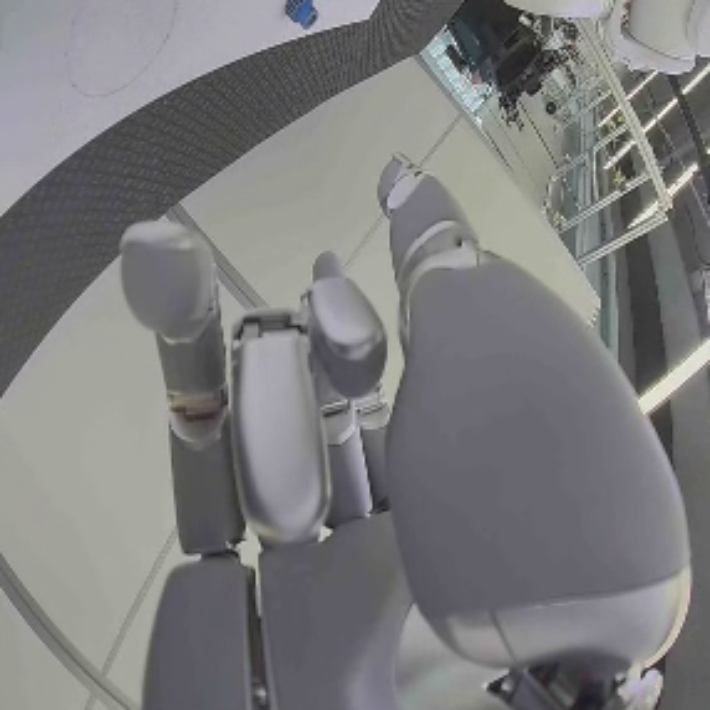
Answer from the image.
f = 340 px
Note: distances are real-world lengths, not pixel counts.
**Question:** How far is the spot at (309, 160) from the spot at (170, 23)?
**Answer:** Around 43.3 inches.

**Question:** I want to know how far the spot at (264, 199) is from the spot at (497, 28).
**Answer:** Around 65.4 inches.

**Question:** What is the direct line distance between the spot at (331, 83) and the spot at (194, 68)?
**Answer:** Around 11.5 inches.

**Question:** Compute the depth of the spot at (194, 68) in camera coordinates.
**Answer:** Around 7.5 inches.

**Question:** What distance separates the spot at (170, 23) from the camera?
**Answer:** Around 5.5 inches.

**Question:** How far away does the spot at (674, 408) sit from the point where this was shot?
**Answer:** Around 67.2 inches.

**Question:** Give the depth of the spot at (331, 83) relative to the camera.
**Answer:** Around 16.8 inches.

